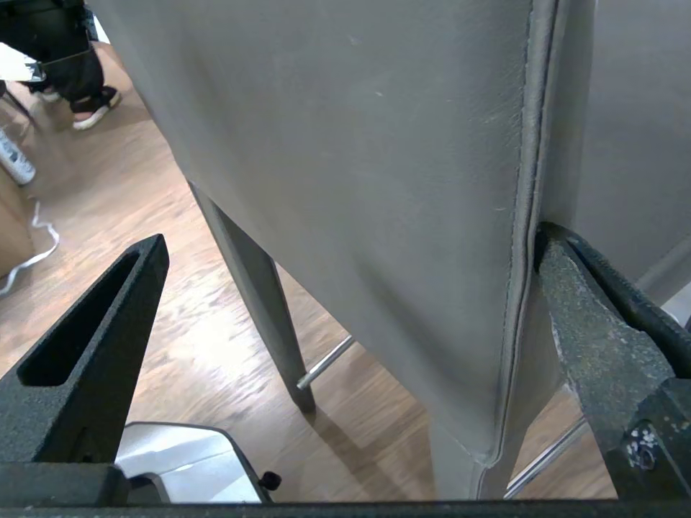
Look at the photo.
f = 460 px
measured depth of the surface at x=26, y=265 - 1.46 m
lens-to-surface at x=158, y=155 distance - 1.67 m
camera-nearest of the surface at x=352, y=356 and the surface at x=152, y=145 - the surface at x=352, y=356
the surface at x=39, y=293 distance from the surface at x=158, y=155 - 0.64 m
closer to viewer the surface at x=24, y=316 vs the surface at x=88, y=133 - the surface at x=24, y=316
range to the surface at x=39, y=293 - 1.33 m
the surface at x=152, y=145–the surface at x=352, y=356 distance - 1.31 m
